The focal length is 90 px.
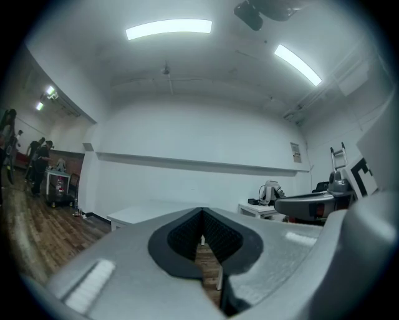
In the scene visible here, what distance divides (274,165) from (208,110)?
177.5cm

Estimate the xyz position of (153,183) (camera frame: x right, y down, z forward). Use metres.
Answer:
(-0.794, 0.388, 1.489)

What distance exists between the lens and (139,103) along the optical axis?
5.473 ft

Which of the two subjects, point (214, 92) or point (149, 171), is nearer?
point (149, 171)

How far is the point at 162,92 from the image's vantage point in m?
1.743

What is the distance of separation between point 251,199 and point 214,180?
2.457 feet

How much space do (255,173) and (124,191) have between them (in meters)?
2.493

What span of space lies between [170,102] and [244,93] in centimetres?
159.5

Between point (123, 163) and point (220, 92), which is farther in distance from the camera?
point (220, 92)

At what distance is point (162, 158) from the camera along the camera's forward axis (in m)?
1.498

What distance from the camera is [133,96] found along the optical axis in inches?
67.34

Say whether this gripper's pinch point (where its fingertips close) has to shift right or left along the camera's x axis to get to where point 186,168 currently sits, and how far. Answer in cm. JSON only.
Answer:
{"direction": "left", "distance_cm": 24.1}

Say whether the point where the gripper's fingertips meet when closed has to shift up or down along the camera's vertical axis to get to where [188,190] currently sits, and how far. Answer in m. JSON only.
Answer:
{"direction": "down", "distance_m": 0.441}

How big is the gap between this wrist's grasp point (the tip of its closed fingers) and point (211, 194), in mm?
1538

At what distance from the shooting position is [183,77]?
1.445 metres

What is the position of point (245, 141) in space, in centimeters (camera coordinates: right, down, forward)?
(87.1, -38.2, 169.9)

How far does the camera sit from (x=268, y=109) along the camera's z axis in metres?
1.969

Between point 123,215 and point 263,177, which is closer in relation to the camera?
point 123,215

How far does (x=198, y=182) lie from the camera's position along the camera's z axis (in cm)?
156.8

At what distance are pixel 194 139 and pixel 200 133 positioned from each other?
5.96 inches

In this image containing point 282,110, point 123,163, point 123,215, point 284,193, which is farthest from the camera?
point 282,110

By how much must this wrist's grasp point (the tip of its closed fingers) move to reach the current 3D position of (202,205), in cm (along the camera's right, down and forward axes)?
(3.4, 64.6, 128.5)

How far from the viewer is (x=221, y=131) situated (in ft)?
5.545

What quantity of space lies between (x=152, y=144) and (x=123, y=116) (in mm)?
1072

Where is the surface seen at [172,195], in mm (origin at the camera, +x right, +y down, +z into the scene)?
(-462, 585, 1476)

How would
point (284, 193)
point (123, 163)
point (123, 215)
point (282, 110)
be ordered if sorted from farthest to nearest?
point (282, 110) → point (284, 193) → point (123, 163) → point (123, 215)

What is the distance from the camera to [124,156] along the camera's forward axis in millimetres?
1530
